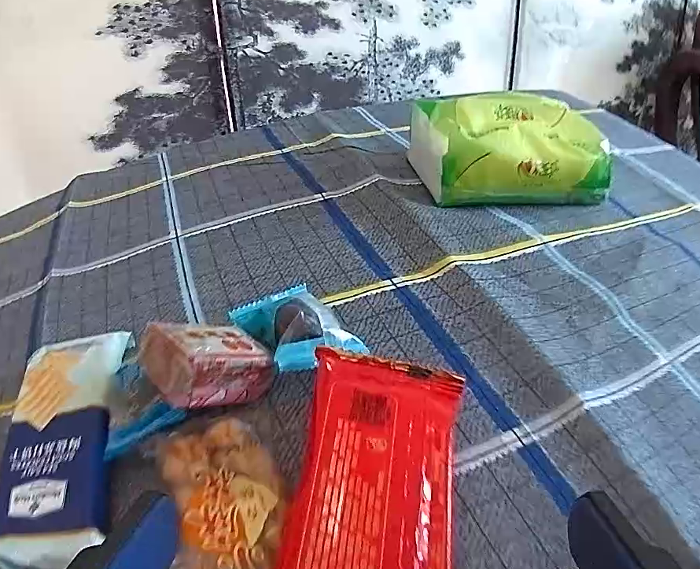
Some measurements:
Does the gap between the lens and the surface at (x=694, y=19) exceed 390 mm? Yep.
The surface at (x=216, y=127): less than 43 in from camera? Yep.
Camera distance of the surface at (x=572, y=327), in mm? Roughly 232 mm.
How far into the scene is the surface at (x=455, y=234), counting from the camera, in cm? Roughly 29.2 cm.
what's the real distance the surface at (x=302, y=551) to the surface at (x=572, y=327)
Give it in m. Roughly 0.177 m.
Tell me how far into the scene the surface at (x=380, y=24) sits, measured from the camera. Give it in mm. Roughly 617 mm.
